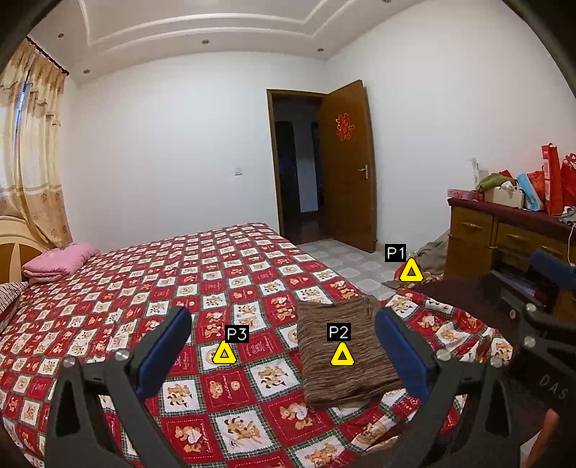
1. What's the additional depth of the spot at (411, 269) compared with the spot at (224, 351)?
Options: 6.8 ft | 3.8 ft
3.8 ft
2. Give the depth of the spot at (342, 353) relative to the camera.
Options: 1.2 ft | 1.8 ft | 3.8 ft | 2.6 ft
1.2 ft
